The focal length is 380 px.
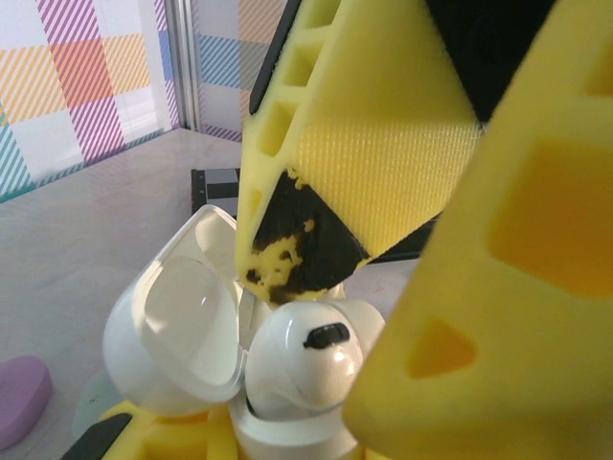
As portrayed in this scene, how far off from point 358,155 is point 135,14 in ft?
2.389

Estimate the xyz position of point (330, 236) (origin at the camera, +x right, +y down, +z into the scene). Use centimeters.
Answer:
(0.5, 0.1, 6.8)

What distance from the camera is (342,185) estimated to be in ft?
0.215

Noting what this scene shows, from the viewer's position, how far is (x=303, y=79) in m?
0.071

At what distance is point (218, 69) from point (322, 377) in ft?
2.576

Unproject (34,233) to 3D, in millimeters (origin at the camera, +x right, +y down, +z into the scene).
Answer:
(-311, 2, 435)

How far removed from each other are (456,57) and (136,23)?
0.725 m

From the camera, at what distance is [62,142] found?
0.572m

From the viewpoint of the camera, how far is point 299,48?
0.068 metres

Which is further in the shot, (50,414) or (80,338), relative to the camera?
(80,338)

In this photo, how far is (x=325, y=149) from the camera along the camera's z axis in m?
0.062

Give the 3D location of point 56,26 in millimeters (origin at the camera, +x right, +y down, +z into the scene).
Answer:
(-342, -285, 519)

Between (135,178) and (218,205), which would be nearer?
(218,205)

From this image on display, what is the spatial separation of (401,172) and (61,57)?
0.639 m

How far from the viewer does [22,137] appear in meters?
0.516

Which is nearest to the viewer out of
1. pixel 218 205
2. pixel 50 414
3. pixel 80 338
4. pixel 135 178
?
pixel 50 414

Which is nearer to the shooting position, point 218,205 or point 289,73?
point 289,73

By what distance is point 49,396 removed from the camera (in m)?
0.268

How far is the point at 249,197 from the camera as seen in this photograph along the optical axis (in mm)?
68

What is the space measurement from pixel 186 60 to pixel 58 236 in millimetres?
454

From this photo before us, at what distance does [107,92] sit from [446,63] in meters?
0.684

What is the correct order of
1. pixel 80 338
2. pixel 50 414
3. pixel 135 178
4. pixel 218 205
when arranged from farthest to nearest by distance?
pixel 135 178
pixel 218 205
pixel 80 338
pixel 50 414

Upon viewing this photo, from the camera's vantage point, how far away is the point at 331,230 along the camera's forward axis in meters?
0.068
